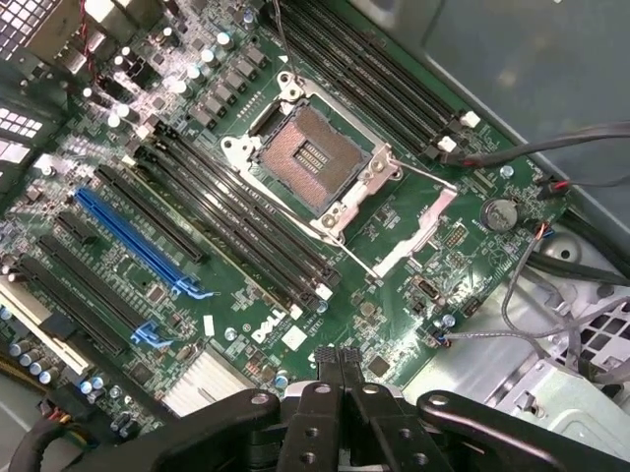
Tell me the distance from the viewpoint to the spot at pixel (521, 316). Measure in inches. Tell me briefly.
The distance from the camera to the spot at pixel (521, 316) is 10.3in.
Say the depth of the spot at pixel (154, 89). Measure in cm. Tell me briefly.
The camera is separated from the spot at pixel (154, 89) by 25.5cm.
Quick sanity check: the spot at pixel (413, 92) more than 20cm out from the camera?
Yes
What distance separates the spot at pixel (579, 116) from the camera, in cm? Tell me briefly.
In camera coordinates, the spot at pixel (579, 116) has a depth of 18.6cm.
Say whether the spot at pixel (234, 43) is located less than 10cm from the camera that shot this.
No
